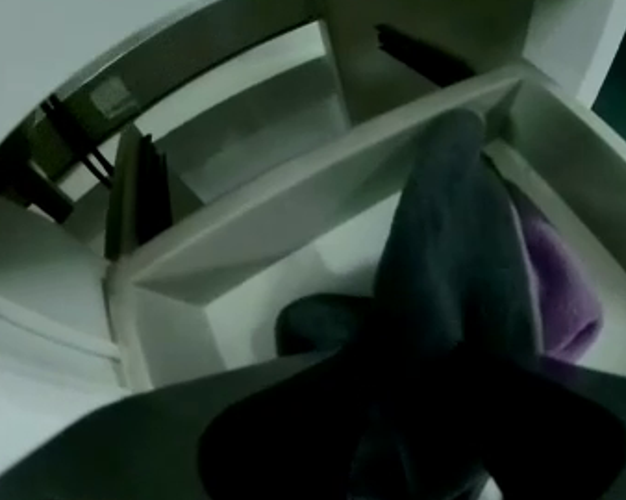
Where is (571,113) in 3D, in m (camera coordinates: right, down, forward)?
(0.126, -0.068, 0.089)

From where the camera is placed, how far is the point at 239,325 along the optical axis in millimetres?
158

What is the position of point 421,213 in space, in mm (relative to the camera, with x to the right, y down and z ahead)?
(43, -14, 107)

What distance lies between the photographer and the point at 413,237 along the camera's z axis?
0.106 meters

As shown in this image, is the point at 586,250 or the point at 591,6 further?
the point at 586,250

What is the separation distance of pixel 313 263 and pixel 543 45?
0.619 feet

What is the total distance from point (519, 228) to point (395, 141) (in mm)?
73

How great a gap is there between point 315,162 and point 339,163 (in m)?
0.011

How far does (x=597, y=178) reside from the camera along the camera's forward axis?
0.303 ft

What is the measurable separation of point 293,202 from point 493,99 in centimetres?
12.1

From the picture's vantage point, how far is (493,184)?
0.108m

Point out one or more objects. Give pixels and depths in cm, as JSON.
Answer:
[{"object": "drawer", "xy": [252, 208], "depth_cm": 12.5}, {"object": "dark cloth", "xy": [449, 273], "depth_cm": 10.3}]

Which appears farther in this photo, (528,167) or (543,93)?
(528,167)

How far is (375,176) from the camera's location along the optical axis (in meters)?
0.136

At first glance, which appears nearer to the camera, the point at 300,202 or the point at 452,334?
the point at 452,334

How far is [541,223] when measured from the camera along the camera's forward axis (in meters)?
0.106

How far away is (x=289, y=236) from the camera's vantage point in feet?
0.495

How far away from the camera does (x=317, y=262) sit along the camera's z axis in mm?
156
